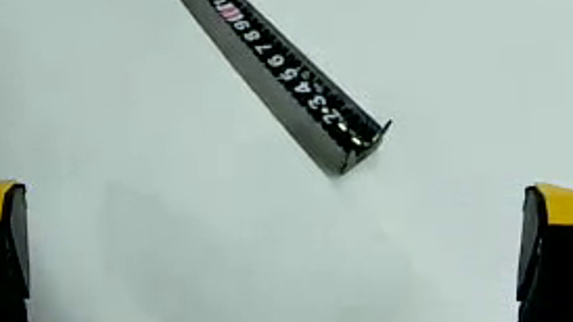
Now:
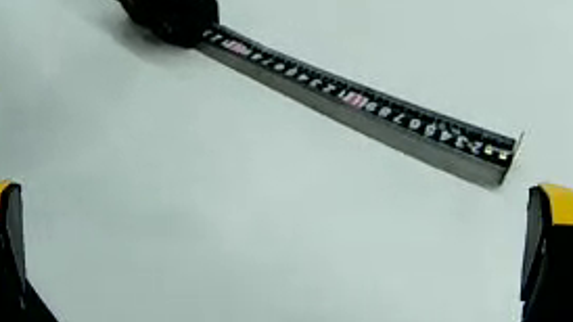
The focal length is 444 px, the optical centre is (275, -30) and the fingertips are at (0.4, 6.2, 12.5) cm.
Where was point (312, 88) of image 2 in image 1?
out of view
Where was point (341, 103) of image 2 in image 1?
[216, 11]
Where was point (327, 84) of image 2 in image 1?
out of view
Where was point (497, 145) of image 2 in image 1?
[355, 124]
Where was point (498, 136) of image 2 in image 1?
[363, 115]
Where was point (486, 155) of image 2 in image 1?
[337, 131]
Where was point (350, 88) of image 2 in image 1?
out of view
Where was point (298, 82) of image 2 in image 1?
out of view
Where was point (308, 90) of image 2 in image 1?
out of view
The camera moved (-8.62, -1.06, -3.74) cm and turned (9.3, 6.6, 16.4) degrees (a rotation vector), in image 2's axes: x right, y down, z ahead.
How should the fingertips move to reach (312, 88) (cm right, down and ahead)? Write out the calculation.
Same point in image 1: out of view, so can't triangulate
Depth ≈ 27.3 cm
Right of the camera ≈ 2.4 cm
Down from the camera ≈ 7.5 cm
From the fingertips = (right, down, depth) − fingertips = (2.4, 7.5, 27.3) − (0.4, 6.2, 12.5) = (2.0, 1.3, 14.8) cm
Would the fingertips close on that exact spot? no
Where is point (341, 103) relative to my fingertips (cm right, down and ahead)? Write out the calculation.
Same point in image 1: (216, 11)
Lens distortion: small
Corrected for the turn = (216, 11) rotated by (-9.3, -6.6, -16.4) degrees = (186, 110)
Disparity in x = 186 − 341 = -155 px
Pixels from centre = 186 − 275 = -89 px
Depth = (focal length × move right − pixels from centre × move ahead) ÷ disparity = (444 × (-8.62) − (-89) × (-3.74)) ÷ (-155) = (-3827.28 − 332.86) ÷ (-155) = -4160.14 ÷ (-155) = 26.8 cm
Right of the camera ≈ 4.2 cm
Down from the camera ≈ 8.4 cm
From the fingertips = (right, down, depth) − fingertips = (4.2, 8.4, 26.8) − (0.4, 6.2, 12.5) = (3.8, 2.2, 14.3) cm
Would the fingertips close on that exact spot? no
